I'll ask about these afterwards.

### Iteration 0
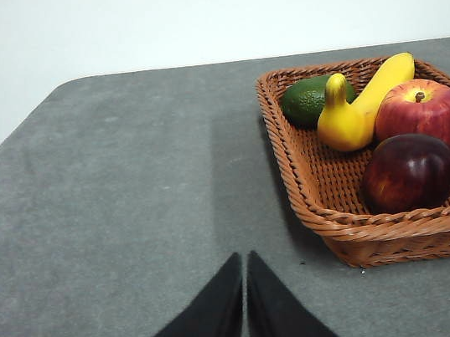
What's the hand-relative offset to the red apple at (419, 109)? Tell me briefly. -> To get to the red apple at (419, 109): 14.2 centimeters right, 1.0 centimeters up and 20.8 centimeters forward.
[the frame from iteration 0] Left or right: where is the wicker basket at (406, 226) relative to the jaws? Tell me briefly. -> Right!

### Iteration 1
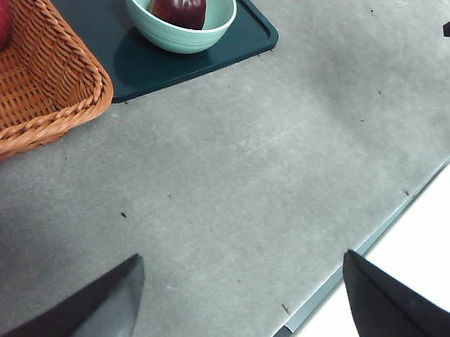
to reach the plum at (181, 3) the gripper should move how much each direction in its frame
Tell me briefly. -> 6.7 centimeters left, 9.7 centimeters up and 32.5 centimeters forward in the hand's frame.

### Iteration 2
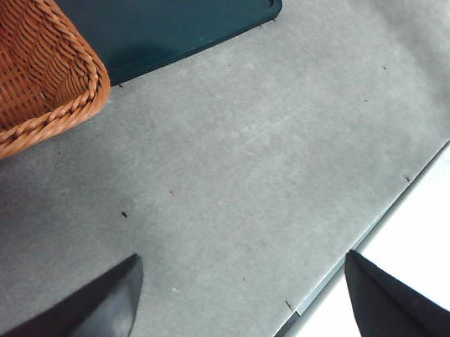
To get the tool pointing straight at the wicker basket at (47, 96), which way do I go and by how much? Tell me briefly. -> 16.0 centimeters left and 2.0 centimeters up, then it's aligned.
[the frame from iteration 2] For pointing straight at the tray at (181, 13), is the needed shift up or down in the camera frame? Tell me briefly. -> Head up to aim at the tray at (181, 13).
